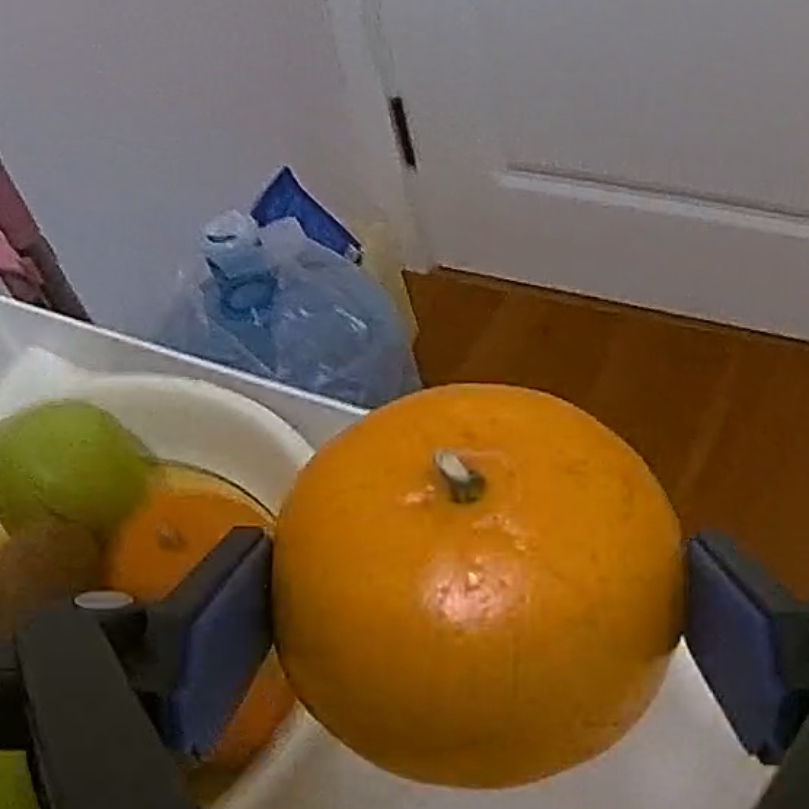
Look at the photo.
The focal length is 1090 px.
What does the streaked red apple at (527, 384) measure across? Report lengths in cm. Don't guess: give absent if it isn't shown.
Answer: absent
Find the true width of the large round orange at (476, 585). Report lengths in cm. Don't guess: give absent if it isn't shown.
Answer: 4.8cm
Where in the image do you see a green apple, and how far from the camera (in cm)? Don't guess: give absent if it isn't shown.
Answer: (66, 469), 32.6cm
